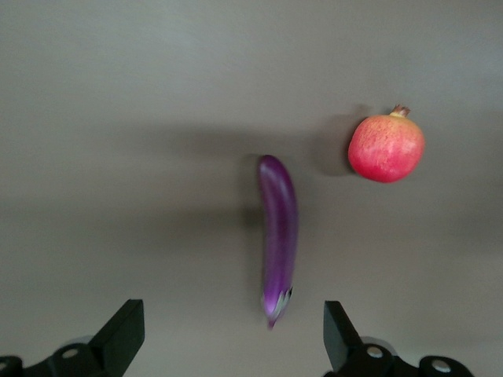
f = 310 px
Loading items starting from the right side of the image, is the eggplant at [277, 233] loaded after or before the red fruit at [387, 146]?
after
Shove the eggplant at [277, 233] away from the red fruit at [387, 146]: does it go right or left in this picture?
left
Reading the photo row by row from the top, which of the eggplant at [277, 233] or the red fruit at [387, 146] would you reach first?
the red fruit
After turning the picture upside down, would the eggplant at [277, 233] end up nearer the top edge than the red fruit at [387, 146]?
yes
